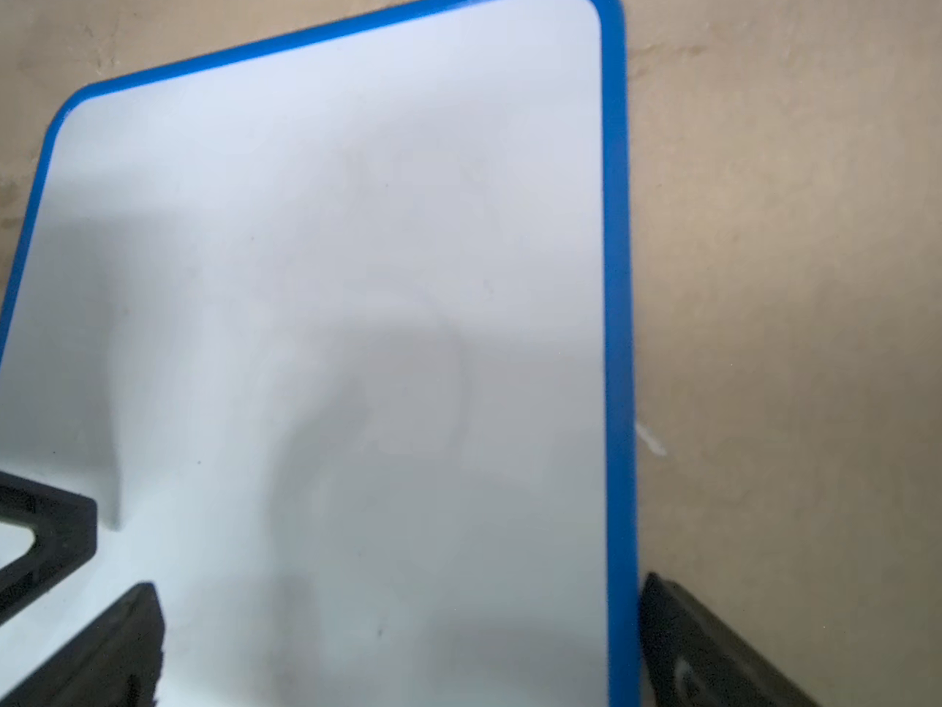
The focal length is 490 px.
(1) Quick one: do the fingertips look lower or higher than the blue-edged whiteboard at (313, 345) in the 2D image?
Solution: lower
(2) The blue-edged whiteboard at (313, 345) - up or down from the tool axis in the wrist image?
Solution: up
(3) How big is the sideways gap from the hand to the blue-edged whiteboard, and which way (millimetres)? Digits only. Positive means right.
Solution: -28
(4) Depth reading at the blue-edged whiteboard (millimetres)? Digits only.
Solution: 142
